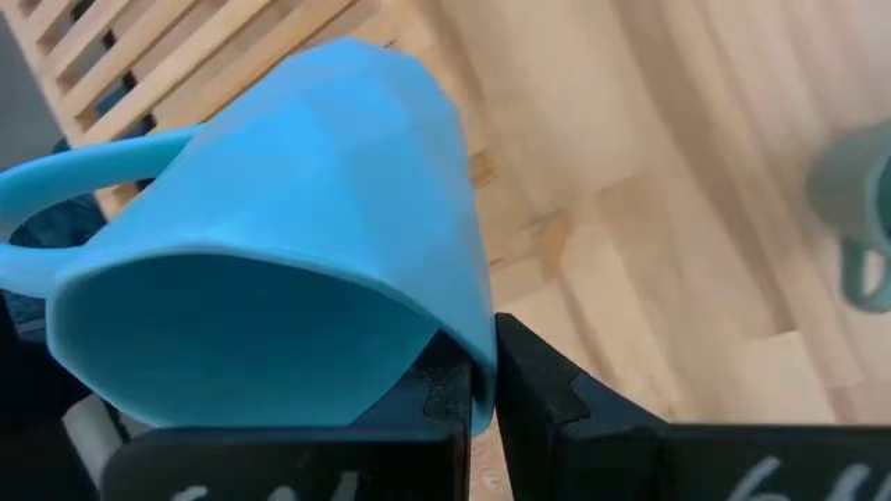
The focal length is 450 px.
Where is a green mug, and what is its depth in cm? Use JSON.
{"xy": [849, 180], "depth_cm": 26.2}
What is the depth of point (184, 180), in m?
0.08
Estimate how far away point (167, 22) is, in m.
0.26
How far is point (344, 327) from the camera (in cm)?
13.1
